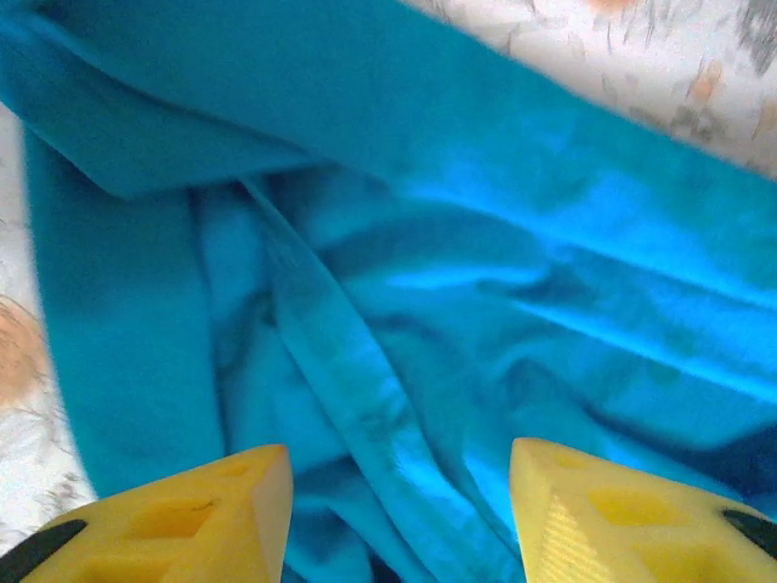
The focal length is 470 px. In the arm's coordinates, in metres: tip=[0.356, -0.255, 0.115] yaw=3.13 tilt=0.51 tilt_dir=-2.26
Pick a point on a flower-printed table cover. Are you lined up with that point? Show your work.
Flower-printed table cover: pixel (684, 66)
Where the gripper would land: (331, 382)
Error right in the picture ≈ 0.176 m
Error up in the picture ≈ 0.131 m
Picture right, in the arm's axes = (cos(yaw), sin(yaw)) = (cos(3.13), sin(3.13)) = (-1.000, 0.012)
Picture up, in the arm's axes = (-sin(yaw), cos(yaw)) = (-0.012, -1.000)
Move = error right × picture right + error up × picture up = 0.176 × (-1.000, 0.012) + 0.131 × (-0.012, -1.000) = (-0.178, -0.129) m
New position = tip + move = (0.356, -0.255) + (-0.178, -0.129) = (0.178, -0.384) m
Length of the move = √((-0.178)² + (-0.129)²) = 0.220 m
Lined up (within 0.02 m)? 0.220 ≥ 0.02, so no
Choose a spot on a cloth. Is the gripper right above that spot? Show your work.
Cloth: pixel (381, 260)
Where the gripper would land: (331, 382)
Error right in the picture ≈ 0.020 m
Error up in the picture ≈ 0.040 m
Picture right, in the arm's axes = (cos(yaw), sin(yaw)) = (cos(3.13), sin(3.13)) = (-1.000, 0.012)
Picture up, in the arm's axes = (-sin(yaw), cos(yaw)) = (-0.012, -1.000)
Move = error right × picture right + error up × picture up = 0.020 × (-1.000, 0.012) + 0.040 × (-0.012, -1.000) = (-0.020, -0.040) m
New position = tip + move = (0.356, -0.255) + (-0.020, -0.040) = (0.336, -0.295) m
Length of the move = √((-0.020)² + (-0.040)²) = 0.045 m
Lined up (within 0.02 m)? 0.045 ≥ 0.02, so no
